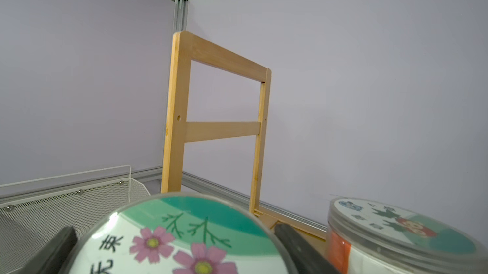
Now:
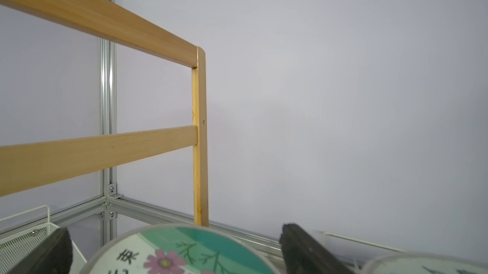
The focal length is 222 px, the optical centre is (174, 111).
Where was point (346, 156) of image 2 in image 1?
[378, 162]
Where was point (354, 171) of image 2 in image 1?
[384, 174]
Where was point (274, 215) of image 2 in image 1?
[309, 200]
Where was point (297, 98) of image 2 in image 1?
[343, 110]
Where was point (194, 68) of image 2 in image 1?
[263, 82]
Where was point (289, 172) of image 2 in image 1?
[327, 168]
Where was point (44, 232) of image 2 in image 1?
[126, 184]
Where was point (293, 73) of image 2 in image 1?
[342, 88]
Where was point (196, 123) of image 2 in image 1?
[260, 120]
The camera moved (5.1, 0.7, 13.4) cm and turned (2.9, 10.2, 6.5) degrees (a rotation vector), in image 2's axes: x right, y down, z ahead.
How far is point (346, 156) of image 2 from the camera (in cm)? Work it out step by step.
Same point in image 1: (378, 162)
Lens distortion: small
Corrected for the turn = (378, 162) rotated by (-2.9, -10.2, -6.5) degrees = (321, 148)
Disparity in x = 321 - 346 = -25 px
Pixels from centre = 321 - 174 = 147 px
Depth = (focal length * move right - pixels from centre * move ahead) / disparity = (222 * 5.1 - 147 * 13.4) / (-25) = (1132.2 - 1969.8) / (-25) = -837.6 / (-25) = 33.5 cm
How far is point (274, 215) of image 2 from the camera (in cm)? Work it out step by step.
Same point in image 1: (309, 200)
Lens distortion: small, but non-square pixels can throw off triangulation
Estimated depth ~ 38.7 cm
